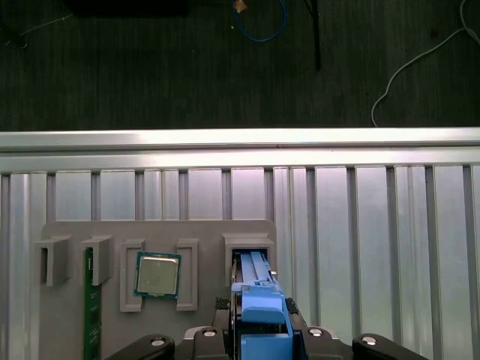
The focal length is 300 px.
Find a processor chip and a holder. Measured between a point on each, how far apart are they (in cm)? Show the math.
Processor chip: at (158, 275), depth ~ 24.8 cm
Holder: at (151, 233), depth ~ 26.0 cm
Offset in the image plane ~ 3.5 cm
Depth offset = 26.0 - 24.8 = 1.2 cm
Total distance = sqrt(offset in the image plane**2 + depth offset**2) = sqrt(3.5**2 + 1.2**2) = 3.7 cm
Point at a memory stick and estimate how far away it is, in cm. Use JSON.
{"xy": [88, 301], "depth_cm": 23.6}
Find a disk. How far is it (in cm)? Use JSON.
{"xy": [262, 316], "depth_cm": 12.0}
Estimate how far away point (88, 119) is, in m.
1.066
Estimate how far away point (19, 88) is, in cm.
106.1
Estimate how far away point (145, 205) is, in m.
0.269
